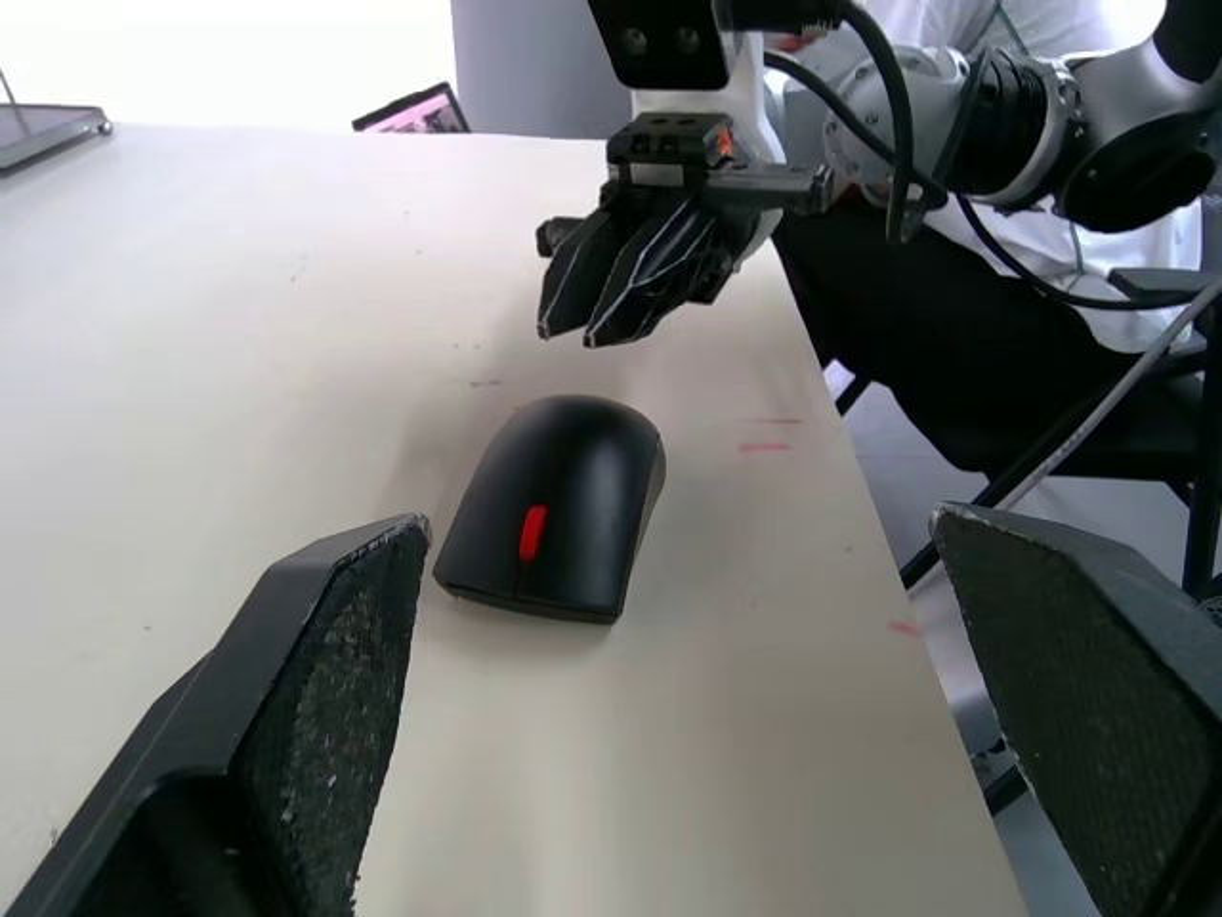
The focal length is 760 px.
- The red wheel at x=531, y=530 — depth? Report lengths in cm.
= 22.2
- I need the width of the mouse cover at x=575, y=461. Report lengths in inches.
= 2.3
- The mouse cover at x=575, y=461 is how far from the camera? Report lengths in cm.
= 24.0
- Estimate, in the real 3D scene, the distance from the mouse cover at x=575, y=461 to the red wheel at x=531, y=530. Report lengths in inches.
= 1.2
